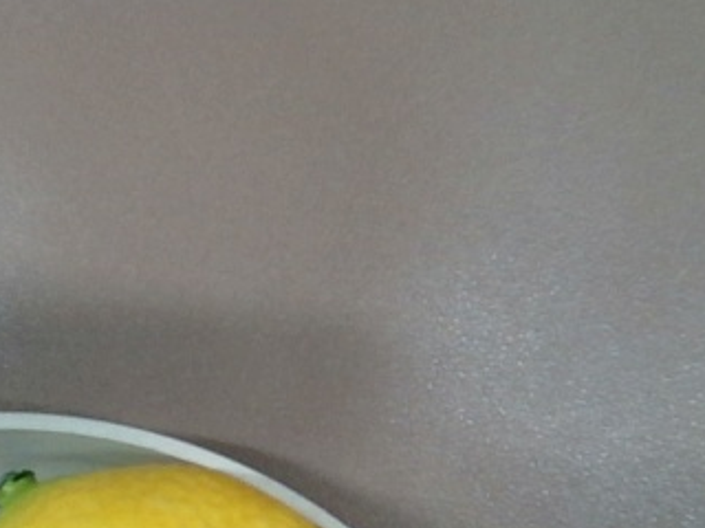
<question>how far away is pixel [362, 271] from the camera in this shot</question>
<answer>6.8 in</answer>
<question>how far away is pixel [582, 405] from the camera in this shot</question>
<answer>6.8 in</answer>
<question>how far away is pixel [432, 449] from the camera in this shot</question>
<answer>6.6 in</answer>
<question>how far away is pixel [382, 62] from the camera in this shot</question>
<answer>7.1 in</answer>
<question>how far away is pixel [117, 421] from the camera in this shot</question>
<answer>6.5 in</answer>
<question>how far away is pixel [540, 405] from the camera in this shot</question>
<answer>6.7 in</answer>
